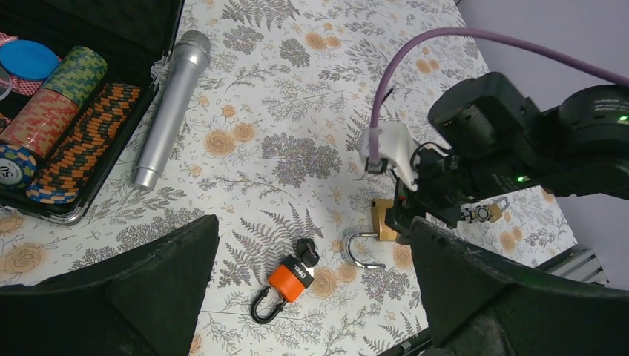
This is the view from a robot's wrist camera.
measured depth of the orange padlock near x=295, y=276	39.5 centimetres
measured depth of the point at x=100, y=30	38.1 centimetres
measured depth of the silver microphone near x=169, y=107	39.4 centimetres
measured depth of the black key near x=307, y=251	41.9 centimetres
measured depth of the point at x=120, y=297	7.5 centimetres
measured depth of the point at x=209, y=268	13.7 centimetres
